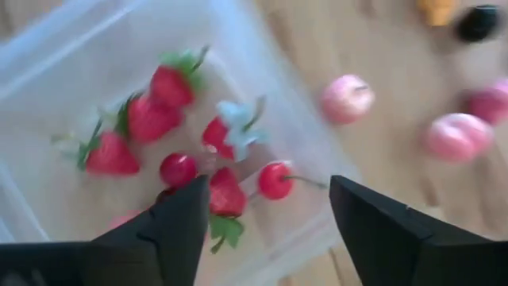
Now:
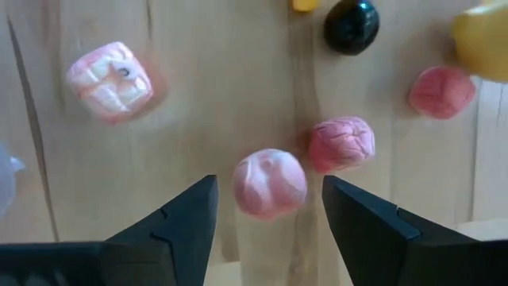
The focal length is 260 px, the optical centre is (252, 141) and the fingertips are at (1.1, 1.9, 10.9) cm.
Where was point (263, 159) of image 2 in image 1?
[450, 121]
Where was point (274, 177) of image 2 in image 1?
[465, 127]
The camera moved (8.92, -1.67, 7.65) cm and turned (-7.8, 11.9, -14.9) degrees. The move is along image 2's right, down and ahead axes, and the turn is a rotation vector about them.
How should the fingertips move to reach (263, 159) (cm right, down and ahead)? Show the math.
In image 1: (450, 121)
Lens distortion: small
Corrected for the turn = (450, 121) rotated by (7.8, -11.9, 14.9) degrees = (380, 129)
Disparity in x = 380 - 263 = 117 px
Pixels from centre = 380 - 252 = 128 px
Depth = (focal length * move right - pixels from centre * move ahead) / disparity = (260 * 8.92 - 128 * 7.65) / 117 = (2319.2 - 979.2) / 117 = 1340 / 117 = 11.5 cm
Right of the camera = (x - centre x) * depth / focal length = (263 - 252) * 11.5 / 260 = 0.5 cm
Down from the camera = (y - centre y) * depth / focal length = (159 - 141) * 11.5 / 260 = 0.8 cm
From the fingertips = (right, down, depth) - fingertips = (0.5, 0.8, 11.5) - (1.1, 1.9, 10.9) = (-0.6, -1.1, 0.6) cm
Between the fingers? maybe
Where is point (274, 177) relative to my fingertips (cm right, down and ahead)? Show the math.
In image 1: (465, 127)
Lens distortion: small
Corrected for the turn = (465, 127) rotated by (7.8, -11.9, 14.9) degrees = (389, 138)
Disparity in x = 389 - 274 = 115 px
Pixels from centre = 389 - 252 = 137 px
Depth = (focal length * move right - pixels from centre * move ahead) / disparity = (260 * 8.92 - 137 * 7.65) / 115 = (2319.2 - 1048.05) / 115 = 1271.15 / 115 = 11.1 cm
Right of the camera = (x - centre x) * depth / focal length = (274 - 252) * 11.1 / 260 = 0.9 cm
Down from the camera = (y - centre y) * depth / focal length = (177 - 141) * 11.1 / 260 = 1.5 cm
From the fingertips = (right, down, depth) - fingertips = (0.9, 1.5, 11.1) - (1.1, 1.9, 10.9) = (-0.2, -0.4, 0.2) cm
Between the fingers? yes
